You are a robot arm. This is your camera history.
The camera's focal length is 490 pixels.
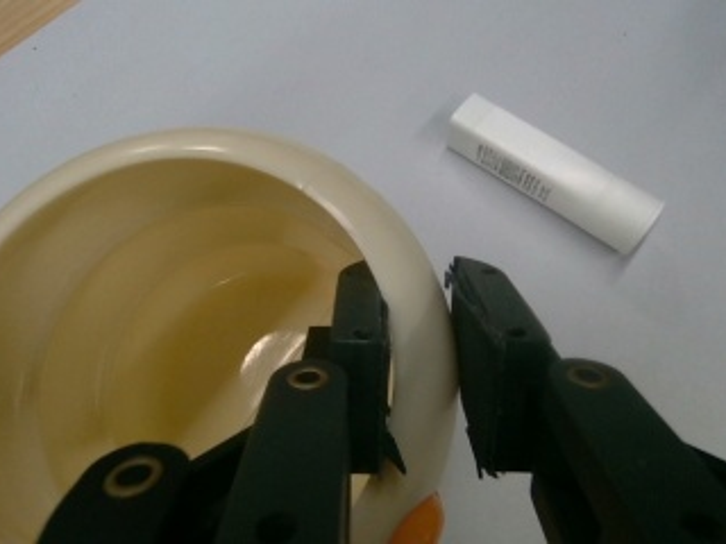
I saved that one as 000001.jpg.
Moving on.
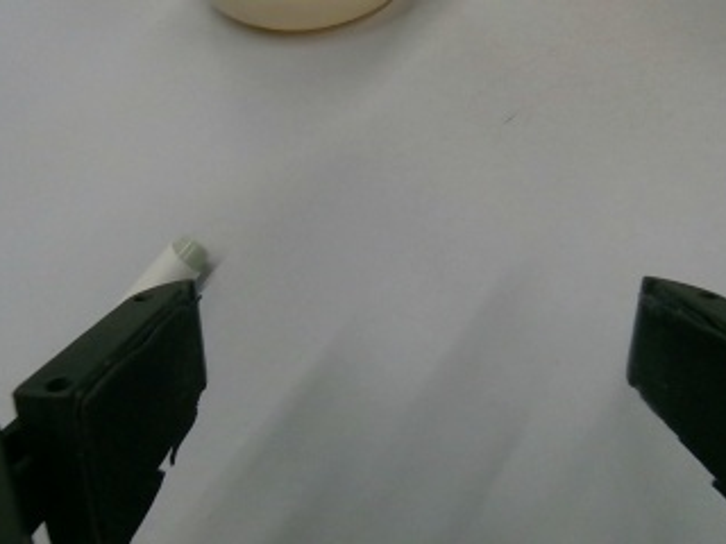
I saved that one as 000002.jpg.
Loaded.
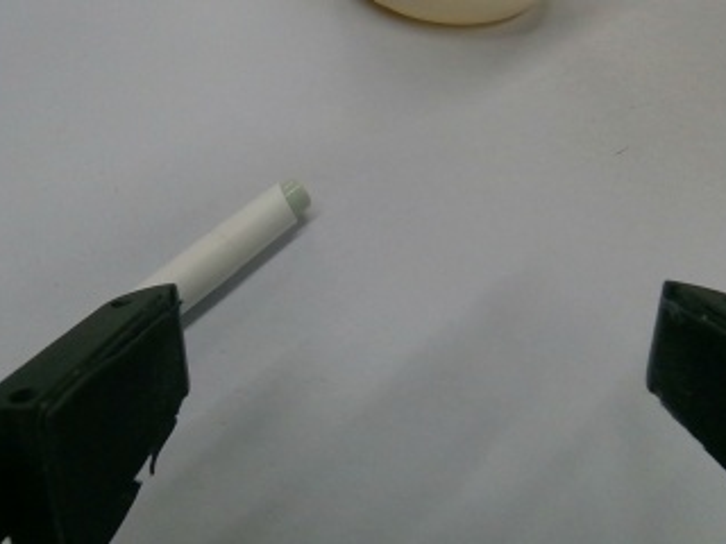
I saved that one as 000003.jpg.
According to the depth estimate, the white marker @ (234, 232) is 13.4 cm from the camera.
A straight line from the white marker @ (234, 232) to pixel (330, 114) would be 6.5 cm long.
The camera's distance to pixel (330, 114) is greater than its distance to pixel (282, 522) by 6.7 cm.
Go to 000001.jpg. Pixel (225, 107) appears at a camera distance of 23.6 cm.
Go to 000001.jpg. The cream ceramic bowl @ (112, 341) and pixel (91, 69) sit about 16.7 cm from each other.
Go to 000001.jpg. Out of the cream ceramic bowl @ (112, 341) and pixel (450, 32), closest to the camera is the cream ceramic bowl @ (112, 341).
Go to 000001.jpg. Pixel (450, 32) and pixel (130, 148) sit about 20.3 cm from each other.
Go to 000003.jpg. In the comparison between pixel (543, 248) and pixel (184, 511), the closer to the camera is pixel (184, 511).
